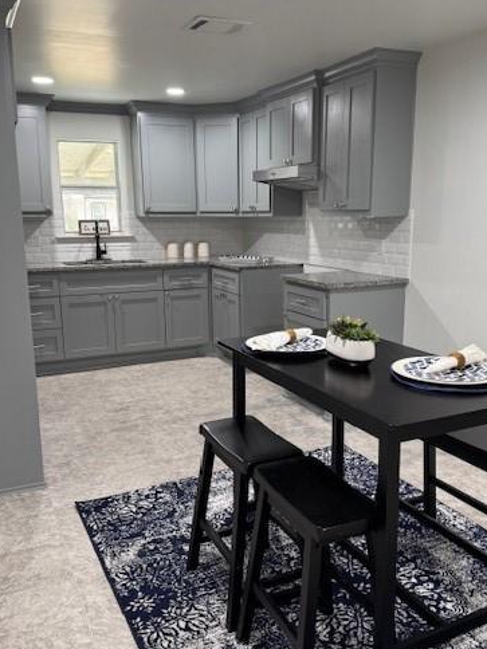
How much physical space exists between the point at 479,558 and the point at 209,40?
314cm

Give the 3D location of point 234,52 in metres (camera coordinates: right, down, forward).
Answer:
(-0.06, -1.76, 3.94)

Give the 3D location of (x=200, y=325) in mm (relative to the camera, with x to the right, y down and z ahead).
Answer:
(-417, 8, 5885)

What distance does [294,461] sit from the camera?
2.01 meters

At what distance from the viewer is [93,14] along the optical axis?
3.13 metres

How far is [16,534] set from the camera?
2.70 meters

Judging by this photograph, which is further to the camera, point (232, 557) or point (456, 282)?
point (456, 282)

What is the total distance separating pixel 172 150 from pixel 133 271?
1250 mm

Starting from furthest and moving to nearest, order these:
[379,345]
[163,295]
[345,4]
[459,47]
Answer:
[163,295]
[459,47]
[345,4]
[379,345]

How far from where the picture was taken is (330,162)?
14.5 ft

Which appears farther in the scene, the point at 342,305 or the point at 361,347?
the point at 342,305

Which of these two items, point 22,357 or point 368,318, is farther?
point 368,318

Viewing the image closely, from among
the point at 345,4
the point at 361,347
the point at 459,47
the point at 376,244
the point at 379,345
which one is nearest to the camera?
the point at 361,347

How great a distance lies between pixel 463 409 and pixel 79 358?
4335 millimetres

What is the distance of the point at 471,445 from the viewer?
212 cm

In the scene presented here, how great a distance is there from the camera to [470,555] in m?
2.41

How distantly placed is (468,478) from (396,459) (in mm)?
1875

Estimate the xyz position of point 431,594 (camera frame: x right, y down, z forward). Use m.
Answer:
(0.70, 1.01, 2.20)

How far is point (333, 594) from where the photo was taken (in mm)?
2236

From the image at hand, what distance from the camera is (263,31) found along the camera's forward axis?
3464 mm

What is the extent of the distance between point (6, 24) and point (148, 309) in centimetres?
309

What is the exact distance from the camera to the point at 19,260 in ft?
9.67

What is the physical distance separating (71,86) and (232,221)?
7.29 ft
